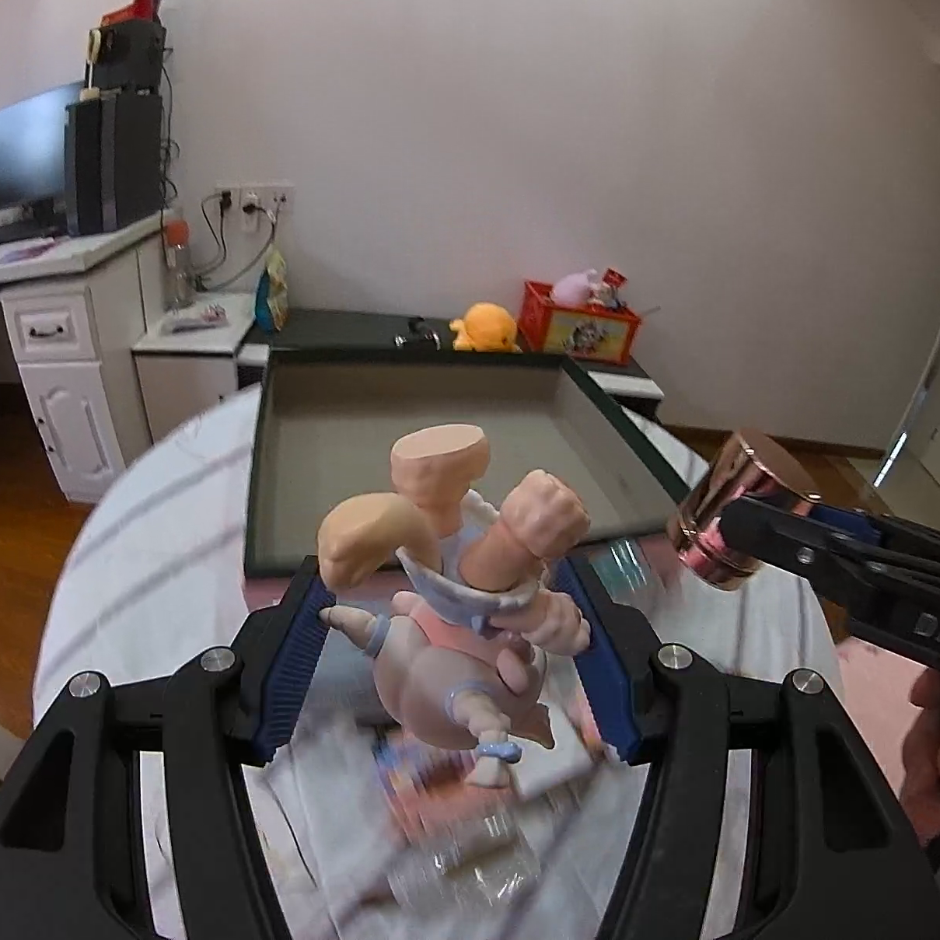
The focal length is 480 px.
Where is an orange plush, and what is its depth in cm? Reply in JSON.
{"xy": [487, 326], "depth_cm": 121.9}
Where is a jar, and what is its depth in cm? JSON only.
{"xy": [721, 484], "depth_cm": 15.8}
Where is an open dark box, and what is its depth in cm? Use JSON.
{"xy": [297, 435], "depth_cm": 37.3}
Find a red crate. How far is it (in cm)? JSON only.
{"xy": [581, 319], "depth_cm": 130.7}
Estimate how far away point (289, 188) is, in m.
1.205
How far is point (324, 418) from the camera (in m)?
0.398
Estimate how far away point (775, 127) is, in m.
1.126
